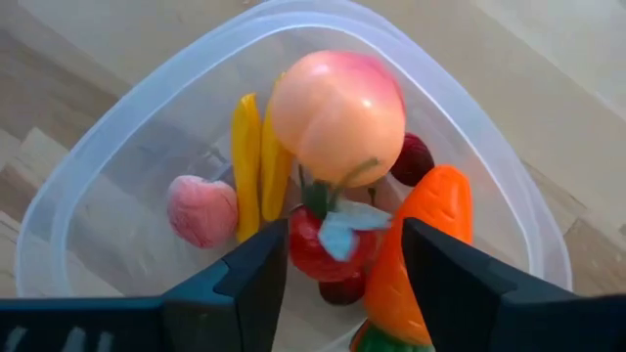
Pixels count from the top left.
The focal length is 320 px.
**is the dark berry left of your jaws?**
No

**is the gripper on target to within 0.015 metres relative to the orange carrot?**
No

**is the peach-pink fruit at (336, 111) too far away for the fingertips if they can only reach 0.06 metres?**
No

